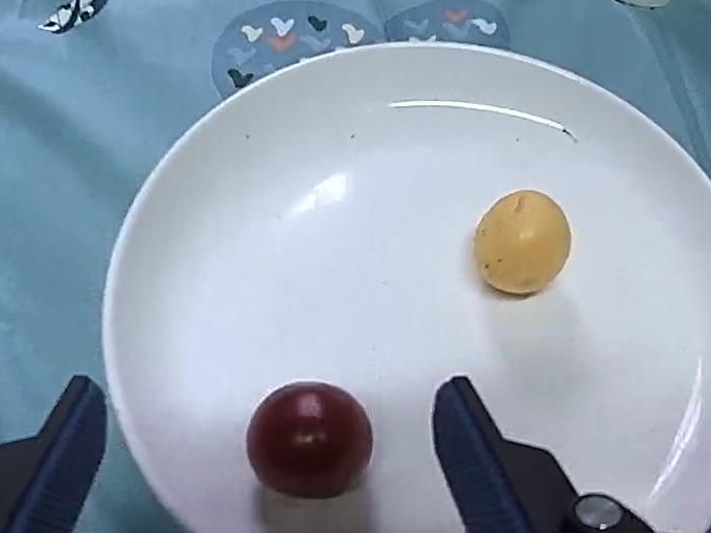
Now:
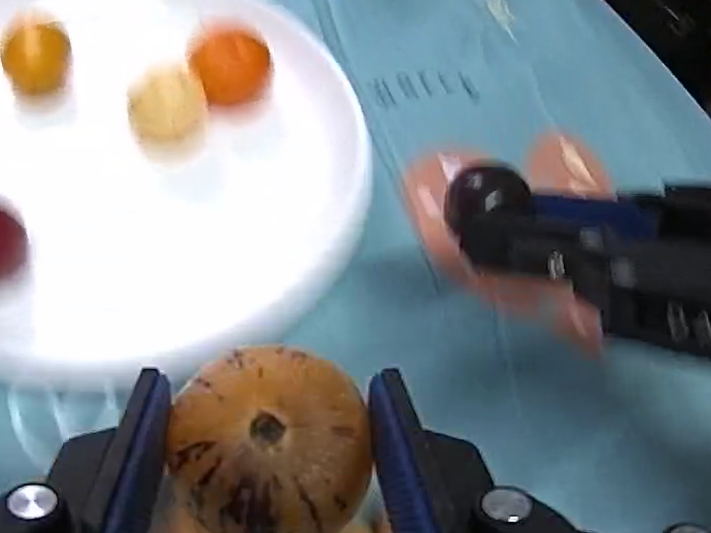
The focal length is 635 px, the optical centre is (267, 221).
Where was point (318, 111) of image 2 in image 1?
[709, 277]
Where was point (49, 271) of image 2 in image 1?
[386, 474]
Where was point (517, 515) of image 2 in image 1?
on the gripper
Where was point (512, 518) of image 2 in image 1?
on the gripper
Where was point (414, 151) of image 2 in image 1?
out of view
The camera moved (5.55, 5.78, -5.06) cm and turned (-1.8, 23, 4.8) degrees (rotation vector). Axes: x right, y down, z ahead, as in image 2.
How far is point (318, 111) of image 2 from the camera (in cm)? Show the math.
Match in image 1: (709, 277)
Lens distortion: too large to triangulate
Estimated depth ≈ 31.7 cm
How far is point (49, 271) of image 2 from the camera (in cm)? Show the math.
Match in image 1: (386, 474)
Lens distortion: too large to triangulate
Estimated depth ≈ 25.3 cm
